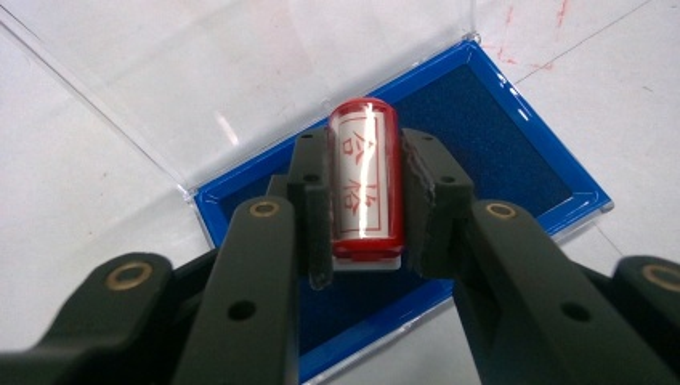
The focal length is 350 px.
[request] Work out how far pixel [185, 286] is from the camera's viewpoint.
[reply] around 7 cm
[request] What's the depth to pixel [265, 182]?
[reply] around 14 cm
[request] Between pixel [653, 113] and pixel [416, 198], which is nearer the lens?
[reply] pixel [416, 198]
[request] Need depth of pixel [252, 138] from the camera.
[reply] around 16 cm
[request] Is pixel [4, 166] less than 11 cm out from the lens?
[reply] no
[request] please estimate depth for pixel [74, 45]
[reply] around 19 cm
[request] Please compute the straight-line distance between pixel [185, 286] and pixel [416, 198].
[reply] around 6 cm
